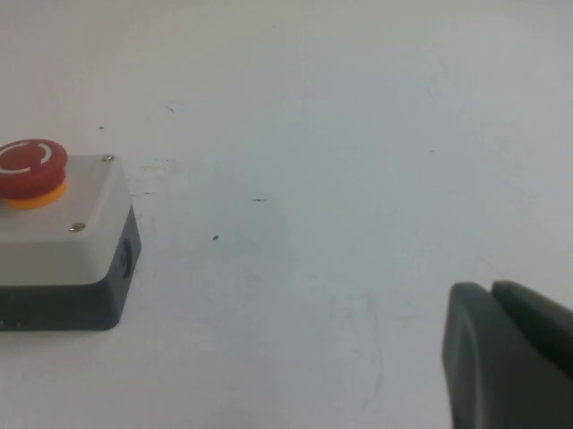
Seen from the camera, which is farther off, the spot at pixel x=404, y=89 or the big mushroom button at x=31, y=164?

spot at pixel x=404, y=89

